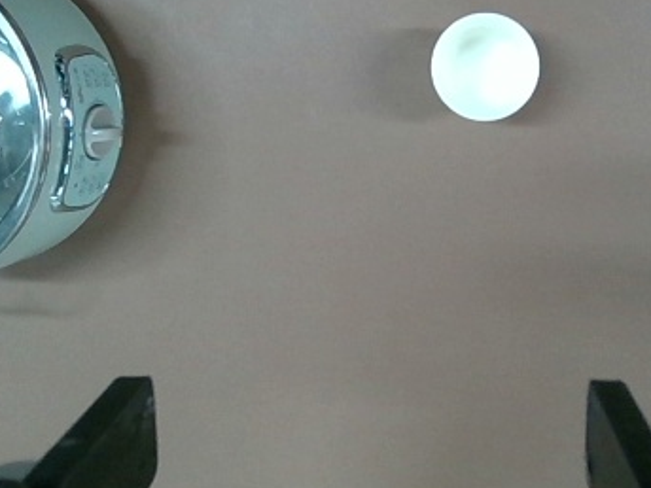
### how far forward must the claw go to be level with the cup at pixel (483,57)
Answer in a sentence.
Ignoring sideways offset, the cup at pixel (483,57) is ahead of the fingertips along the gripper's axis by 42 cm.

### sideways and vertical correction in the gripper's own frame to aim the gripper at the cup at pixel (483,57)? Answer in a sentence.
To center the cup at pixel (483,57) on the tool axis, the gripper moves 6 cm right and 9 cm up.

